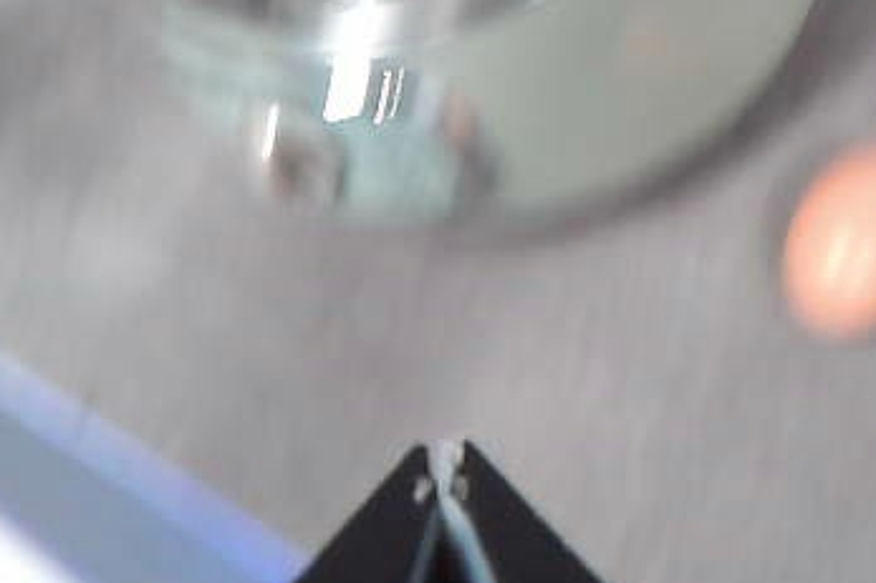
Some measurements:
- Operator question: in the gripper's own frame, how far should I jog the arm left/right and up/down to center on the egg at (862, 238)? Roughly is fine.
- right: 5in and down: 2in
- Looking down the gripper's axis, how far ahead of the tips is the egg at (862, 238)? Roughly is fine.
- approximately 8in
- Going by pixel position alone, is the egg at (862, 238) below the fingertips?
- no
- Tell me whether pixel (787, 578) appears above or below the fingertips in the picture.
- below
